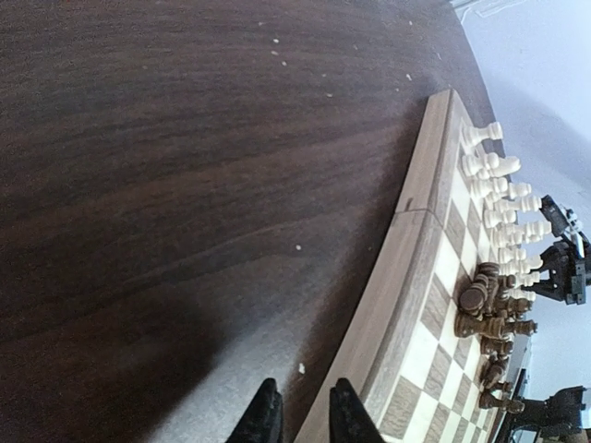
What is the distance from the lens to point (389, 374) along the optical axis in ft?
0.42

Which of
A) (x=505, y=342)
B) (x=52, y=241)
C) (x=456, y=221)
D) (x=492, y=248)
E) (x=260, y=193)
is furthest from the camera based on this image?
(x=492, y=248)

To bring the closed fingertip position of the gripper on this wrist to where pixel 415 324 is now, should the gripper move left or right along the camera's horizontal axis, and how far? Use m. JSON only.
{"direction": "right", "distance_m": 0.054}

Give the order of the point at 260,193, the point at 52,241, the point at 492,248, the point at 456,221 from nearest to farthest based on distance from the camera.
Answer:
the point at 52,241 → the point at 260,193 → the point at 456,221 → the point at 492,248

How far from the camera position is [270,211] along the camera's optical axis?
124 mm

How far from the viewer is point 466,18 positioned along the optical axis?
44.3 centimetres

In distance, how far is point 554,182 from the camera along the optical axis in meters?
0.45

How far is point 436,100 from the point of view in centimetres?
23.2

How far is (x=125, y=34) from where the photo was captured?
86 mm

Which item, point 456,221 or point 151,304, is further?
point 456,221

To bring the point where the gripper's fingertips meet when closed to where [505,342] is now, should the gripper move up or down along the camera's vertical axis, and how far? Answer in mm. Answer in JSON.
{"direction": "down", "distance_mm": 44}

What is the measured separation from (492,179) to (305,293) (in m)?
0.20

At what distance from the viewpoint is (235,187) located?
0.374ft

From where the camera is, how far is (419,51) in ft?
0.82

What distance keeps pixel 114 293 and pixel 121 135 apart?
0.05 meters

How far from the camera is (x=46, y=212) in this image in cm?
7.0

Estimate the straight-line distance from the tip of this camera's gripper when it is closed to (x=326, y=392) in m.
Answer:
0.04

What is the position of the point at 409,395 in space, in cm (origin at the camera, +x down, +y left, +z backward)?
(8.4, -5.4, -13.8)

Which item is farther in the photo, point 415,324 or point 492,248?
point 492,248

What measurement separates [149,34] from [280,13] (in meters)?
0.07

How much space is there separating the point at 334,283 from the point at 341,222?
0.03m

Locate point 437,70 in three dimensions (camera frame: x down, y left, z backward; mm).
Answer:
(-165, -137, -272)

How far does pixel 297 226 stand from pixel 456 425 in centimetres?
19.7

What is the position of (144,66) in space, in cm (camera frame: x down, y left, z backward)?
(-5.9, 5.7, -9.1)

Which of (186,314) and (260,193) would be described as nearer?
(186,314)

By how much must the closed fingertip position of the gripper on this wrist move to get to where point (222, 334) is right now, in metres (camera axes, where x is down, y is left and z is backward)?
(-0.016, 0.031, -0.012)
